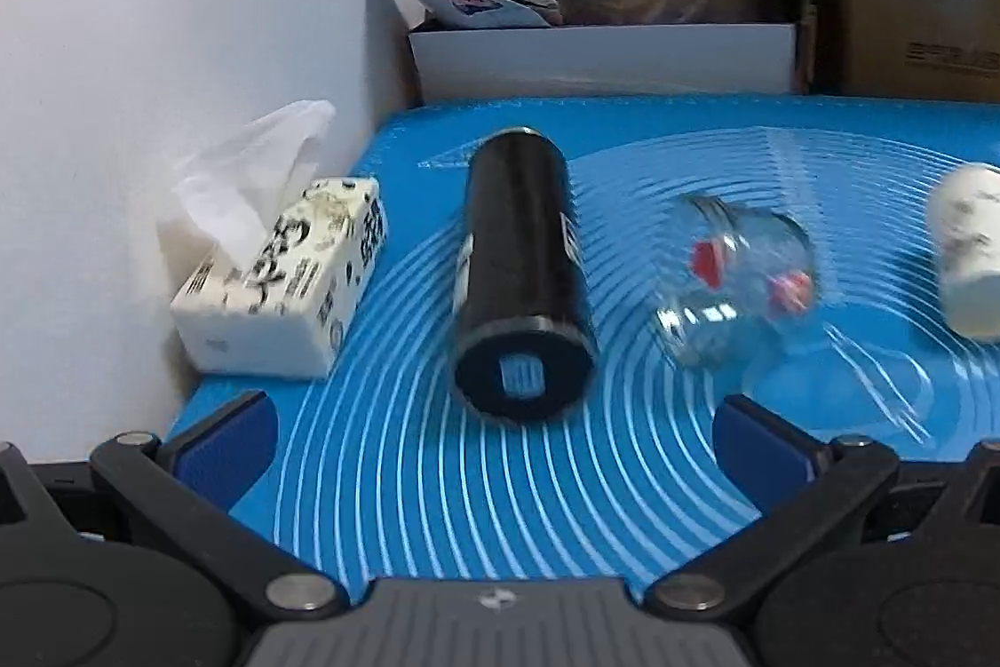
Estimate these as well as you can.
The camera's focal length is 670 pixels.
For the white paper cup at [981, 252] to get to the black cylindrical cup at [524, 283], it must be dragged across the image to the left.
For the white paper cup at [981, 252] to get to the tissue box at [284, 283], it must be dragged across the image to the left.
